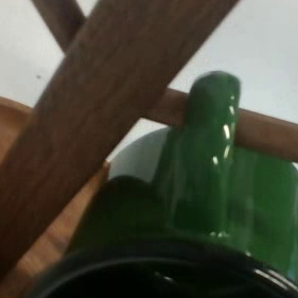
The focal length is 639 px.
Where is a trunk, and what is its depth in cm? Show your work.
Location: (109, 94)
Opposite edges: (58, 67), (131, 126)
Apparent size = √((131 - 58)² + (126 - 67)²) = 94 px
Real size ≈ 2.2 cm
Depth = focal length × real size / apparent size = 639 × 2.2 / 94 = 15.0 cm
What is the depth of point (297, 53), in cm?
45.7
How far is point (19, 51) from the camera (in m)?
0.325
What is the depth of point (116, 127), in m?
0.160
